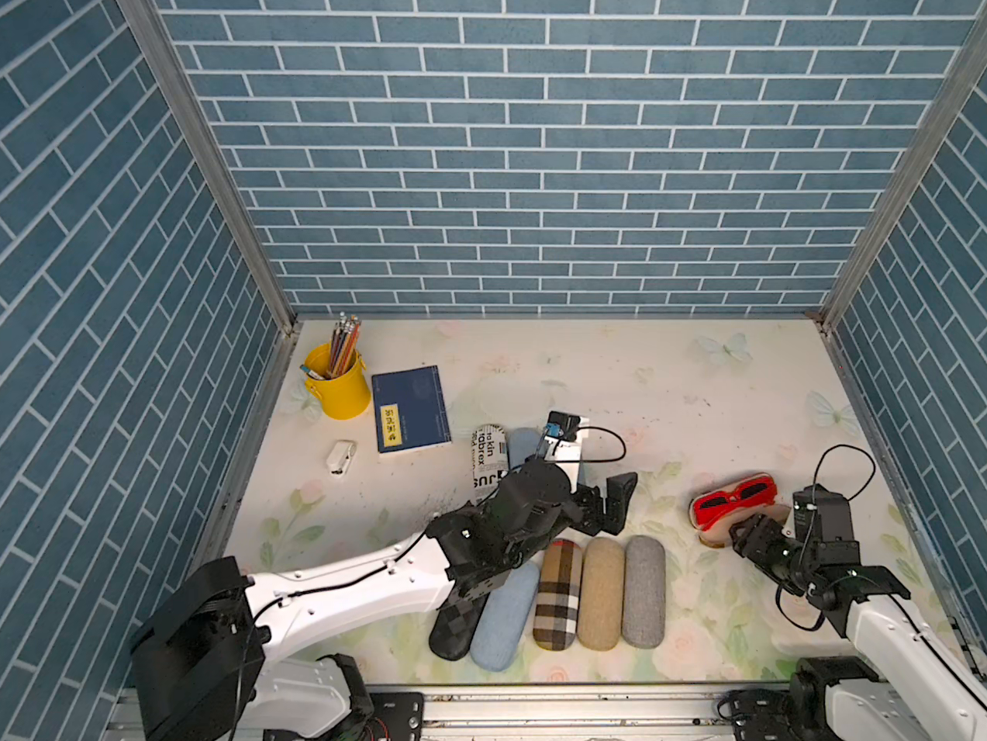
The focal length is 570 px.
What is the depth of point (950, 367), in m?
0.912
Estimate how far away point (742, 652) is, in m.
0.815
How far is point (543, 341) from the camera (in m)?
1.201
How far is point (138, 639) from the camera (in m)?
0.452
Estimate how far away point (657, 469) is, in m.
1.000
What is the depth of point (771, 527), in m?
0.793
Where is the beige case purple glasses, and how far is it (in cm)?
(602, 602), 82.0 cm
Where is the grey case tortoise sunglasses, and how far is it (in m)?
(644, 556), 0.868 m
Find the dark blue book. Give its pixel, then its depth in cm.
(412, 409), 107.5 cm
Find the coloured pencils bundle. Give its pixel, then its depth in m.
(343, 337), 0.982 m
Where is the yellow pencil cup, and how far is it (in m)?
(344, 395), 1.004 m
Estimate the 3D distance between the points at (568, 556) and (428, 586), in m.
0.380
